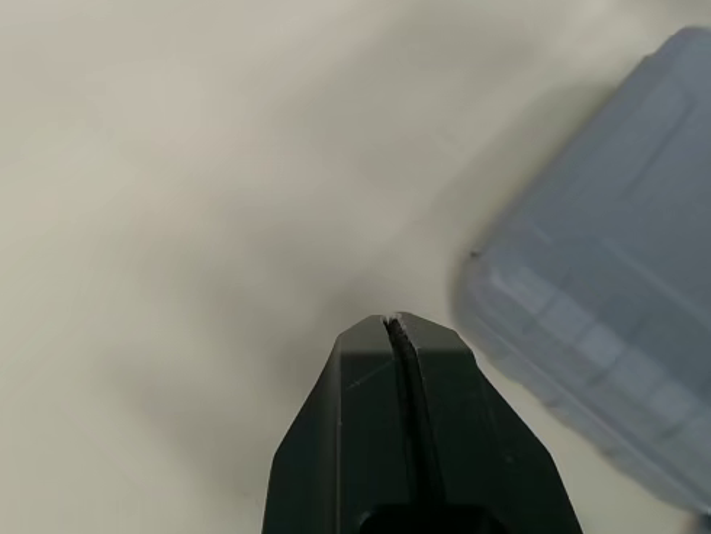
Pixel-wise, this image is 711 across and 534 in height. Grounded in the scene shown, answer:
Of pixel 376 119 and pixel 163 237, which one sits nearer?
pixel 163 237

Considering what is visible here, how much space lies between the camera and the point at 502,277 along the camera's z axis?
18.9cm

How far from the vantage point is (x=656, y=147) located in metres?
0.223

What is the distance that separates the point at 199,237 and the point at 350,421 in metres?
0.150

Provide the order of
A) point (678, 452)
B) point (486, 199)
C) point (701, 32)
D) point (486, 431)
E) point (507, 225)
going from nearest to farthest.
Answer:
1. point (486, 431)
2. point (678, 452)
3. point (507, 225)
4. point (486, 199)
5. point (701, 32)

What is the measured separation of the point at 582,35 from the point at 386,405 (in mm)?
289

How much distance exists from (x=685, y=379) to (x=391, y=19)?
0.195 metres

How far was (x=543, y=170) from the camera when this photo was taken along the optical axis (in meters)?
0.234

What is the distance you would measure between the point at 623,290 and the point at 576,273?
1.6 cm

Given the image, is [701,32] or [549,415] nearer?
[549,415]

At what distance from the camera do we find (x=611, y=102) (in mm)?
238

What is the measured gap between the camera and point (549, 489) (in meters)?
0.059

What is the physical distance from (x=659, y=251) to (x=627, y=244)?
1.2cm

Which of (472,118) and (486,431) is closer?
(486,431)

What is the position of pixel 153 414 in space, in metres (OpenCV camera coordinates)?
(-0.061, 0.044, 0.167)

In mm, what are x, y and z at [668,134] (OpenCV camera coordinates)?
(123, -52, 227)

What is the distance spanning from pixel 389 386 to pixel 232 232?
0.146 meters

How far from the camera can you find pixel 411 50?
261mm

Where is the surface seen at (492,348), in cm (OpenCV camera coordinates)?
(4.9, 2.9, 20.3)

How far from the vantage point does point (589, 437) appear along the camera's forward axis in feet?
0.632

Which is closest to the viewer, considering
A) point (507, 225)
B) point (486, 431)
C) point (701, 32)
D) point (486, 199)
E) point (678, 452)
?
point (486, 431)

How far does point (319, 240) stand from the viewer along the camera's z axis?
0.685ft

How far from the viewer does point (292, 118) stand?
231mm
